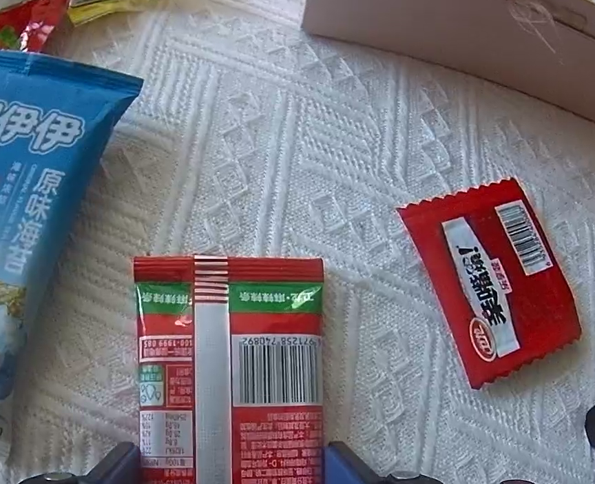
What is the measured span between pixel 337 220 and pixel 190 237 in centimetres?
5.5

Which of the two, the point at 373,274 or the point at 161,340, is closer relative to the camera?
the point at 161,340

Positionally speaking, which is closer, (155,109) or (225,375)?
(225,375)

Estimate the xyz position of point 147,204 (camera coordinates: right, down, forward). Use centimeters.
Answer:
(-5.5, -1.5, 18.5)

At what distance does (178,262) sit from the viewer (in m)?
0.160

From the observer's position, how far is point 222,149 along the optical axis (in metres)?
0.198

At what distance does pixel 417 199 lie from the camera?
0.668 ft

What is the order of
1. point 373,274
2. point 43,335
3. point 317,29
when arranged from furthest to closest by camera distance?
point 317,29
point 373,274
point 43,335

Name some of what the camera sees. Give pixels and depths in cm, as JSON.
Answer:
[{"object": "cardboard box", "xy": [489, 28], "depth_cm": 20.6}, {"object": "long red snack packet", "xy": [231, 397], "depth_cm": 14.5}]

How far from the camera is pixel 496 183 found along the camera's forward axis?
0.214m

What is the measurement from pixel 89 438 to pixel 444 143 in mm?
183

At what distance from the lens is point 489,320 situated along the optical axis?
183 millimetres

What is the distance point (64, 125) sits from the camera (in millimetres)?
170

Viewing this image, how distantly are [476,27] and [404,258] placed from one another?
0.112 m

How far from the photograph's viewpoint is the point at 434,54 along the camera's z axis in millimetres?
230

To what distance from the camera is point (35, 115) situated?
169mm

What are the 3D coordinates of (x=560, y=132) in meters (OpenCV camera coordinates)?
(0.135, -0.060, 0.236)

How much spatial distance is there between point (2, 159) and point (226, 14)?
125mm
